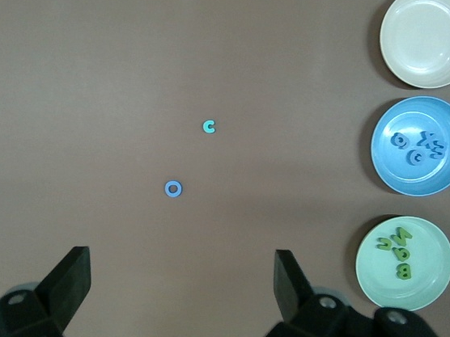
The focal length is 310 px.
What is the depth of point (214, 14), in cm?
61.6
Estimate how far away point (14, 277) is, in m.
0.64
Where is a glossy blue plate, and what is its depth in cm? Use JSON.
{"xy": [414, 145], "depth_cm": 63.8}
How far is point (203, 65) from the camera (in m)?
0.62
